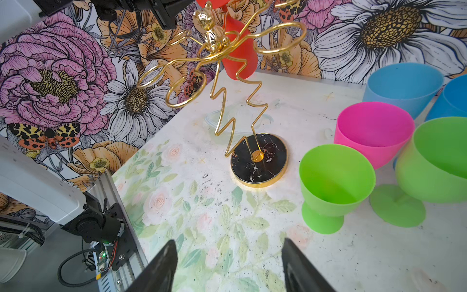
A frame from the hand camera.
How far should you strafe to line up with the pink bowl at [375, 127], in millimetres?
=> 239 mm to the right
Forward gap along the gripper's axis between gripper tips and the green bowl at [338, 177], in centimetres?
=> 15.5 cm
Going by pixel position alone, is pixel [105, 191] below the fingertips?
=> no
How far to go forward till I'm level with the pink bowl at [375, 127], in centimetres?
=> 18.9 cm
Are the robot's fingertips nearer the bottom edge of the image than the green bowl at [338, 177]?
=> yes
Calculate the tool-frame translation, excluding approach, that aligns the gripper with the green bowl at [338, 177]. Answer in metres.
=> 0.179 m to the right and 0.062 m down
